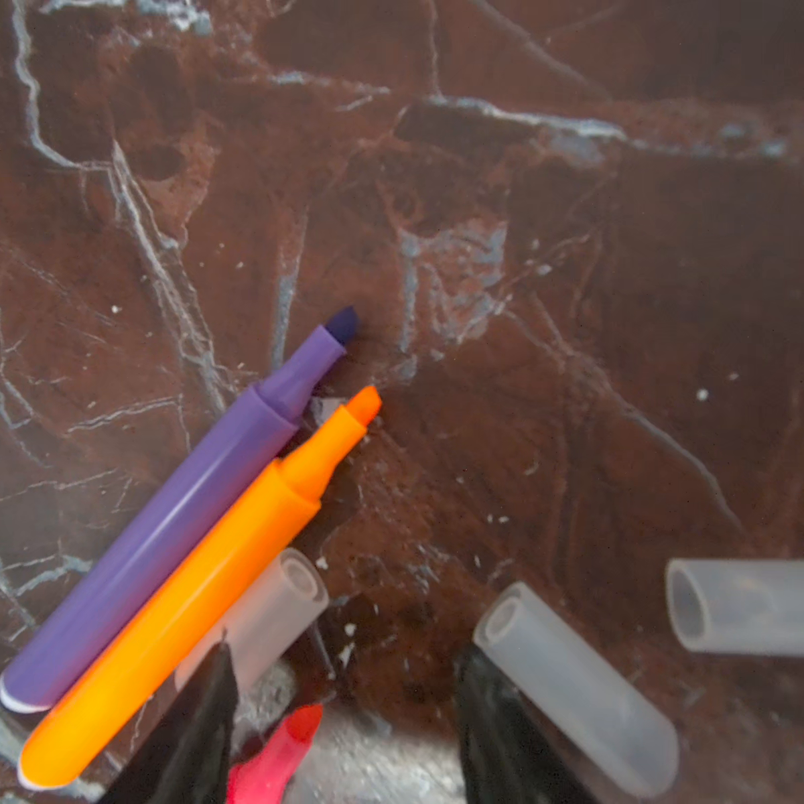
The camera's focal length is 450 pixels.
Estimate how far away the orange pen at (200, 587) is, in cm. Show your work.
True span ≈ 1.4 cm
Endpoints: (178, 568), (226, 610)
Span in the image = √((226 − 178)² + (610 − 568)²) = 64 px
Distance = focal length × true span / span in the image = 450 × 1.4 / 64 = 9.8 cm
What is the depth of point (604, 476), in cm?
9.6
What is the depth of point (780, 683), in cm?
8.8
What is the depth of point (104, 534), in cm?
12.2
